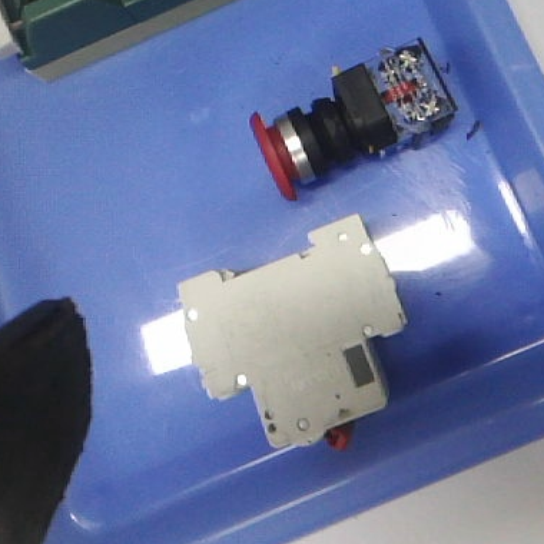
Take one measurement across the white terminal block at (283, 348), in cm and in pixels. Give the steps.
Real size ~ 7.6 cm
Edge pixels: (202, 380), (401, 302)
Apparent size = sqrt((401 - 202)**2 + (380 - 302)**2) = 214 px
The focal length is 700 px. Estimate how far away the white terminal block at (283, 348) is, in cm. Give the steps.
Depth = focal length * real size / apparent size = 700 * 7.6 / 214 = 24.9 cm
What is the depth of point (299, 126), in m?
0.264
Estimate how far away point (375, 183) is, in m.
0.292
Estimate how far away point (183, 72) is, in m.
0.309
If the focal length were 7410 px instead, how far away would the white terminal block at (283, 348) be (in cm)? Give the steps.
Depth = focal length * real size / apparent size = 7410 * 7.6 / 214 = 263.2 cm
